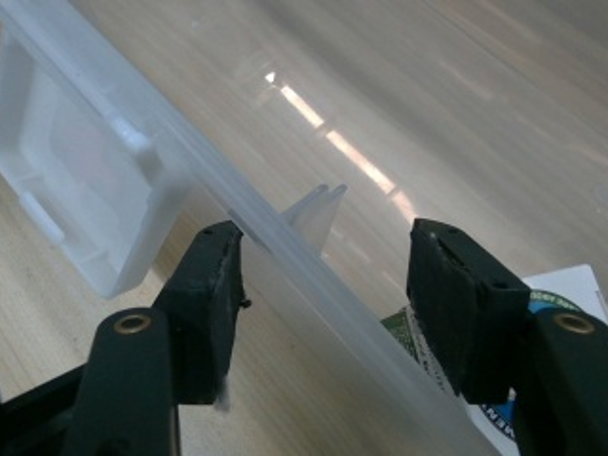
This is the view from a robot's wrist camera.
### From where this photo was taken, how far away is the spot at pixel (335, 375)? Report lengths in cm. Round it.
The z-distance from the camera to the spot at pixel (335, 375) is 16 centimetres.

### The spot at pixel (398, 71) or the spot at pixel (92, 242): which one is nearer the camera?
Of the spot at pixel (398, 71) and the spot at pixel (92, 242), the lower depth value goes to the spot at pixel (92, 242).

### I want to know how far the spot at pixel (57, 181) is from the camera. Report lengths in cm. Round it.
Seen from the camera, the spot at pixel (57, 181) lies at a depth of 12 centimetres.

